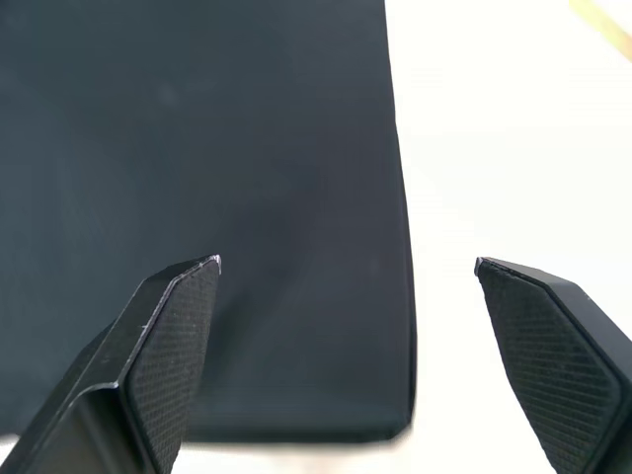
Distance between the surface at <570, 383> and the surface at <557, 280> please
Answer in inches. 0.7 inches
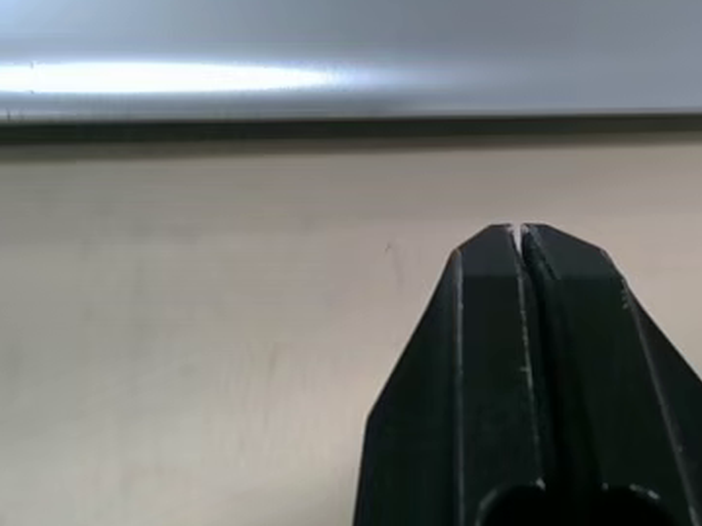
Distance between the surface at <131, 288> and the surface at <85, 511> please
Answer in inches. 1.5 inches
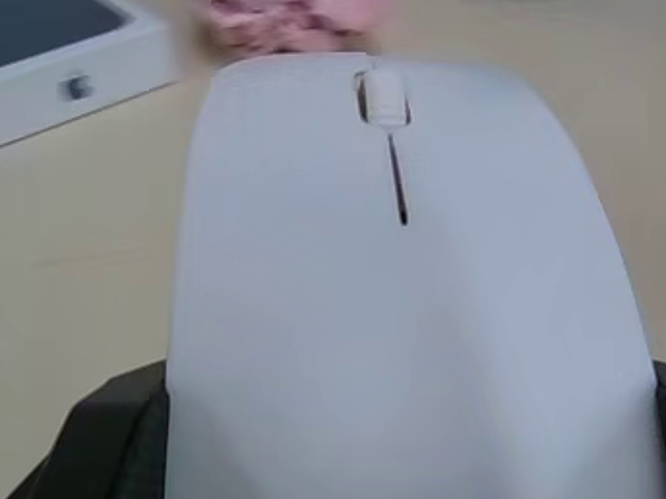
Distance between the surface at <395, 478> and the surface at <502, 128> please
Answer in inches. 2.1 inches
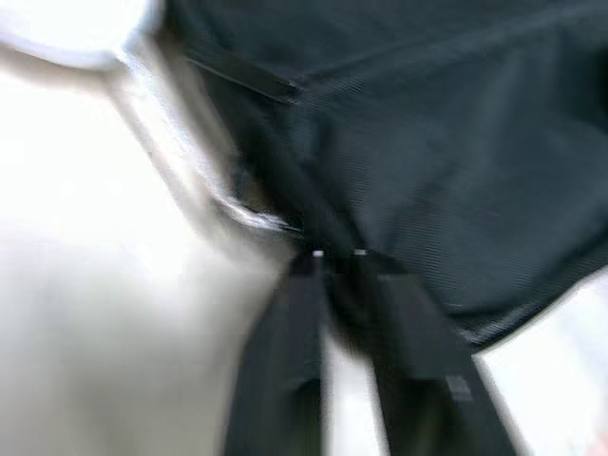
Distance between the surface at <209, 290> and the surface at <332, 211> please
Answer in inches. 1.6 inches
